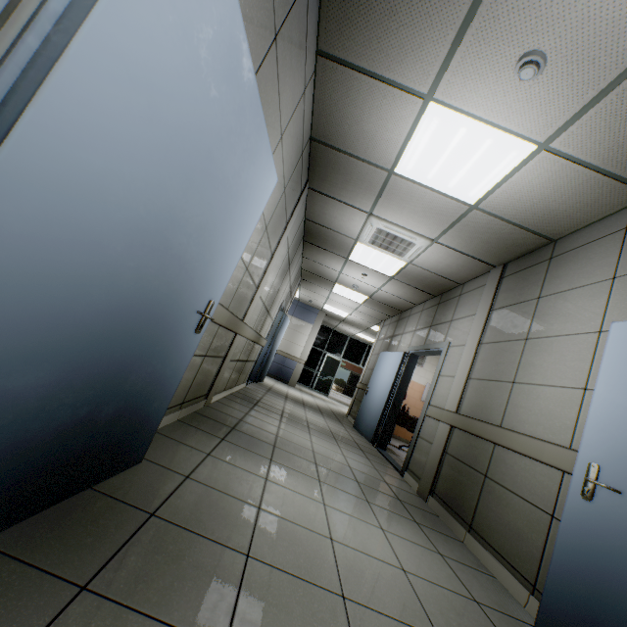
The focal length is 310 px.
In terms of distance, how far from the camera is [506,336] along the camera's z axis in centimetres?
367

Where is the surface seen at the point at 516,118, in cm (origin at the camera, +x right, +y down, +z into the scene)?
(156, -150, 240)

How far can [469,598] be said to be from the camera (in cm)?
200

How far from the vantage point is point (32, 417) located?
997mm

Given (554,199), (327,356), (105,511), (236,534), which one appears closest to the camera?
(105,511)

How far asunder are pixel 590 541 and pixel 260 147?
9.58ft

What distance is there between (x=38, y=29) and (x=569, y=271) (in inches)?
157

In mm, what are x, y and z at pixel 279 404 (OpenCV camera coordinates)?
(-718, 1924, 6656)

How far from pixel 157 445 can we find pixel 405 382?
5244mm

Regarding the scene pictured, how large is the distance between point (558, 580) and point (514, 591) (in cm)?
64

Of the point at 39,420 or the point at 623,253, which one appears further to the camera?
the point at 623,253

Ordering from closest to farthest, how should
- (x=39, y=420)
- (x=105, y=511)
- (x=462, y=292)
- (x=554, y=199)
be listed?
(x=39, y=420), (x=105, y=511), (x=554, y=199), (x=462, y=292)

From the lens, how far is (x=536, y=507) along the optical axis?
2.43 metres

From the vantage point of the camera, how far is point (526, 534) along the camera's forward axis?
2.42 metres

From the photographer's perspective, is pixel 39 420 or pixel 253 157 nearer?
pixel 39 420

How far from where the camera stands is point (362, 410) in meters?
7.55

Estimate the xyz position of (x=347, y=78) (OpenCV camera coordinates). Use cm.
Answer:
(29, -200, 267)

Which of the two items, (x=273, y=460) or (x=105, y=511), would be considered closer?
(x=105, y=511)

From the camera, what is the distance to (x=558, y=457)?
7.75 feet

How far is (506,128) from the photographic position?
2.53m

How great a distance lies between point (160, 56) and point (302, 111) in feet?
7.40

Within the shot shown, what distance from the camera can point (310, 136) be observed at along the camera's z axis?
3527 mm

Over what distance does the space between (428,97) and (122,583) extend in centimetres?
346
